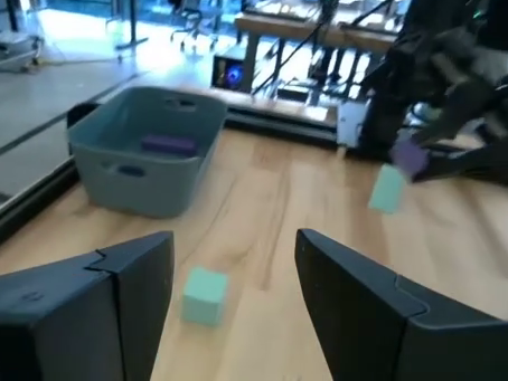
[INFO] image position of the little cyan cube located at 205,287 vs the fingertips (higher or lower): lower
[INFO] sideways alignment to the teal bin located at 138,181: left: 7.3 centimetres
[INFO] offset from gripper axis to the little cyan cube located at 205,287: left: 0.7 centimetres and down: 11.4 centimetres
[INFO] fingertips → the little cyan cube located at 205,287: 17.9 centimetres
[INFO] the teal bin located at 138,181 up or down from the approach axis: down
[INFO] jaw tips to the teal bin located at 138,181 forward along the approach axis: 24.1 centimetres
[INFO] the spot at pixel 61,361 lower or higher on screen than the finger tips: lower
